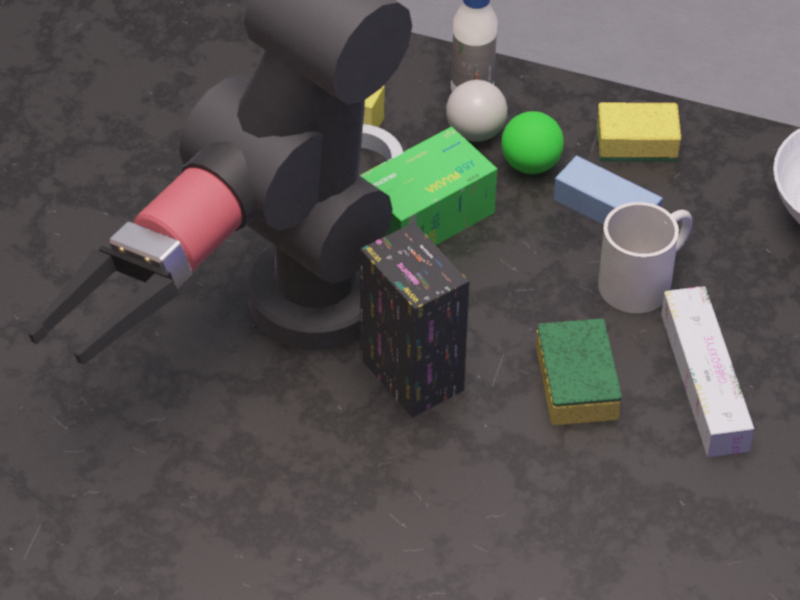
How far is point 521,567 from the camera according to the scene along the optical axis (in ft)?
7.931

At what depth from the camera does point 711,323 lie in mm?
2575

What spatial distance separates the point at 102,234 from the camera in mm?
2697

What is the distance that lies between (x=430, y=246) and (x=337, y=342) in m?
0.179

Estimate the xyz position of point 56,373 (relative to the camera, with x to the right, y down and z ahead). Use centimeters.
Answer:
(-34.6, 7.4, 256.9)

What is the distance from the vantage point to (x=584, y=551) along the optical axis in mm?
2431

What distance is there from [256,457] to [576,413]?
319mm

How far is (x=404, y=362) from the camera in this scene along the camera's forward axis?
249.1cm

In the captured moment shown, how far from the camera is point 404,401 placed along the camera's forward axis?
253.4 cm

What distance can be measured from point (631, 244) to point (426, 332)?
314 millimetres

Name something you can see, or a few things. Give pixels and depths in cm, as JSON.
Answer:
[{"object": "block", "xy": [597, 190], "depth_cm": 270.0}]

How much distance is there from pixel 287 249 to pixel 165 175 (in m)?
0.296

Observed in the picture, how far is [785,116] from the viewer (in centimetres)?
417.3

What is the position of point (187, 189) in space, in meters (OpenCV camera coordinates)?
(-0.199, -0.103, 2.383)

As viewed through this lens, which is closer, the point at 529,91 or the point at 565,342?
the point at 565,342

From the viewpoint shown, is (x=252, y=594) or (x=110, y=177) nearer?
(x=252, y=594)

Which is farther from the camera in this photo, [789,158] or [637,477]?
[789,158]

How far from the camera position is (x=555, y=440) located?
99.21 inches
